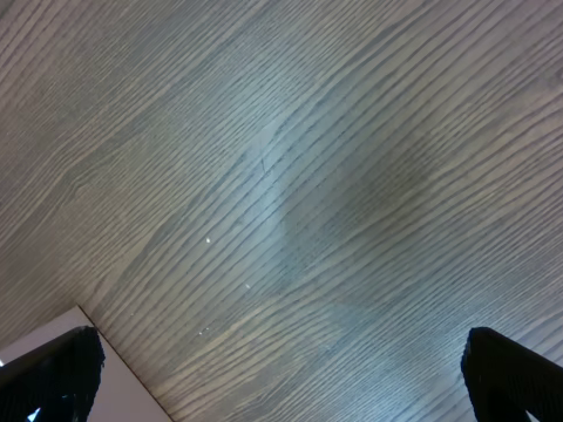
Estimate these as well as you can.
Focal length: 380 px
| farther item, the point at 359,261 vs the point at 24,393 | The point at 359,261. |
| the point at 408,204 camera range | 34 cm. |
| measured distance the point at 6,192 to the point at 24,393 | 40 cm. |
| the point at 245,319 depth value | 37 cm. |
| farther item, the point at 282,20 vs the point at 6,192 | The point at 6,192. |
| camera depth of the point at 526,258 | 33 cm. |
